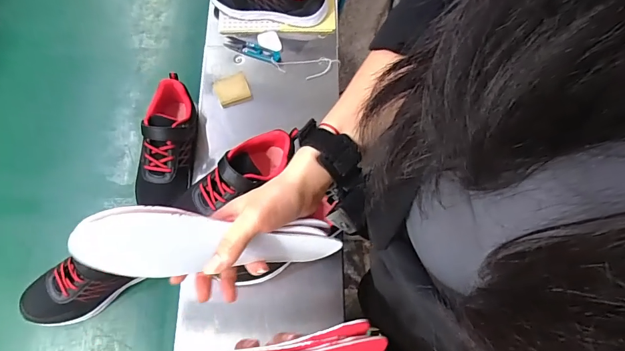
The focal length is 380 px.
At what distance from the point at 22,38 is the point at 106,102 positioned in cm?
25.3

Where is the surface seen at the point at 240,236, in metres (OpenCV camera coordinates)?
(-0.057, 0.047, 0.284)

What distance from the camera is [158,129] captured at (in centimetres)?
52.9

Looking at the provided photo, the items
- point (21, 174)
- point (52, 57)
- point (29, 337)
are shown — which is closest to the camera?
point (29, 337)

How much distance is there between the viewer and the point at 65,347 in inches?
19.62

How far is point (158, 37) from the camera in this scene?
70.6cm

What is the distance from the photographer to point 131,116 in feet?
2.113

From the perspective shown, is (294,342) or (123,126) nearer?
(294,342)

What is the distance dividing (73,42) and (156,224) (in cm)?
63.5

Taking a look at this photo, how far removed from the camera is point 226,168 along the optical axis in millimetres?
497

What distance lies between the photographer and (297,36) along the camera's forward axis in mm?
718

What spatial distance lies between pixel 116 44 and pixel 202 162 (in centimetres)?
30.2

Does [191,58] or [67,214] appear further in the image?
[191,58]

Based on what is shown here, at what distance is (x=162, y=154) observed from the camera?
54.8 centimetres

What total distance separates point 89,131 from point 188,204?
25.3cm

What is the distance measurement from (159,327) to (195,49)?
0.509 m

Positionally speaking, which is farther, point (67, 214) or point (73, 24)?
point (73, 24)

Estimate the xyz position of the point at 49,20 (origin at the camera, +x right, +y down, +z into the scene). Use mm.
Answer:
(-528, -310, 714)

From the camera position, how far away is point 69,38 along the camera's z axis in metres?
0.706

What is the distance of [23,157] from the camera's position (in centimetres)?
58.7

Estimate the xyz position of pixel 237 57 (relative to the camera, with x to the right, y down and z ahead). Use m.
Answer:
(-0.137, -0.207, 0.670)

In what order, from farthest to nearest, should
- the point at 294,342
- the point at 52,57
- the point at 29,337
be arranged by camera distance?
the point at 52,57 > the point at 29,337 > the point at 294,342

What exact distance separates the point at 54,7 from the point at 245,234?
0.750m
